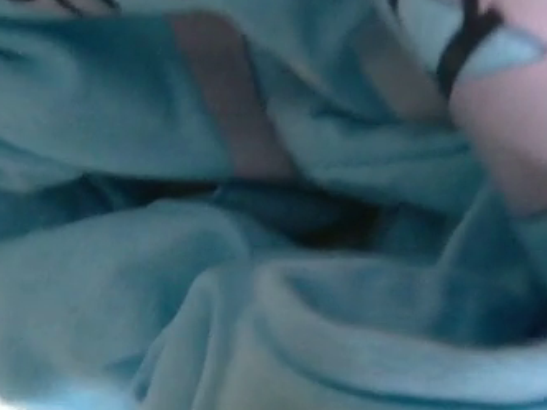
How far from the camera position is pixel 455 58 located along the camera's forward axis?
0.209ft

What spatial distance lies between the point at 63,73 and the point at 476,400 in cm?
9.7

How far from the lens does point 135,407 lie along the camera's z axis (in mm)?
134

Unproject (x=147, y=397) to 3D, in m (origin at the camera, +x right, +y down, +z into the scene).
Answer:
(-0.023, 0.036, 0.120)

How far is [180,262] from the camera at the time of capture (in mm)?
124

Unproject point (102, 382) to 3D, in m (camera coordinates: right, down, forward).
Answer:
(-0.034, 0.036, 0.132)

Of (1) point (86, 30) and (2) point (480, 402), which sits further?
(1) point (86, 30)

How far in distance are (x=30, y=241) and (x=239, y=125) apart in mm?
47

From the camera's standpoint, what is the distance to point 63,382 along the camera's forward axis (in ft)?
0.44

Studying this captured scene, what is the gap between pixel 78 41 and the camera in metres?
0.12

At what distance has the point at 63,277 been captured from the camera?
5.07 inches

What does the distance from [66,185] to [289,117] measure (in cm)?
5.0

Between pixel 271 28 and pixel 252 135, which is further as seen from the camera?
pixel 252 135

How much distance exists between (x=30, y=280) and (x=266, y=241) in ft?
0.15

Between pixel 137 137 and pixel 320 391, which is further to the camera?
pixel 137 137

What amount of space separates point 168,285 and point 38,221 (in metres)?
0.04

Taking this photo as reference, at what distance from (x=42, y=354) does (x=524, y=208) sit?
10.3 cm

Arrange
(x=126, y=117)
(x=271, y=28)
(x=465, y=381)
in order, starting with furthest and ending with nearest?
(x=126, y=117) > (x=271, y=28) > (x=465, y=381)

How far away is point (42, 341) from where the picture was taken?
0.430 ft

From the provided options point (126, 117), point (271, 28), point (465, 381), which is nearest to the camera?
point (465, 381)

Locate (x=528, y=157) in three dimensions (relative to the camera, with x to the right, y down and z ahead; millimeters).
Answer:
(25, -5, 62)

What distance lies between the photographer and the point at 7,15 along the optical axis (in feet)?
0.38

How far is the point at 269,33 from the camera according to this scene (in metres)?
0.10
